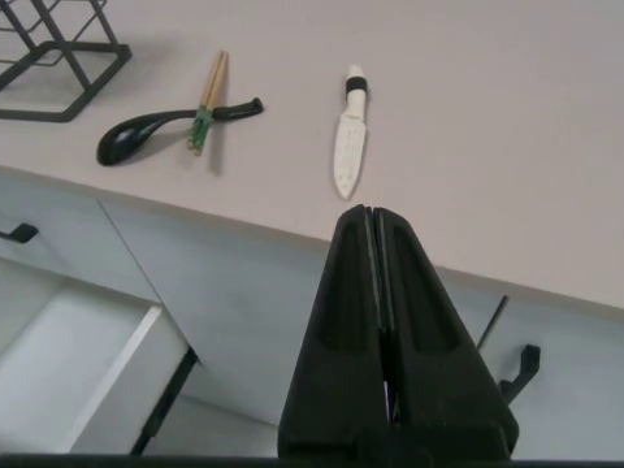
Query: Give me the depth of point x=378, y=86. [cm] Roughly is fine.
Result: ~50 cm
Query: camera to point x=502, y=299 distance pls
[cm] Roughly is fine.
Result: ~37 cm
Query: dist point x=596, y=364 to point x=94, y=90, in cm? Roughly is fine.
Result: ~60 cm
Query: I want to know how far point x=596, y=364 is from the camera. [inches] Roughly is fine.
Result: ~16 in
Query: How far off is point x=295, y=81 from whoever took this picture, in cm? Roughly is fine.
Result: ~51 cm
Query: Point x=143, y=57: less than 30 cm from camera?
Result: no
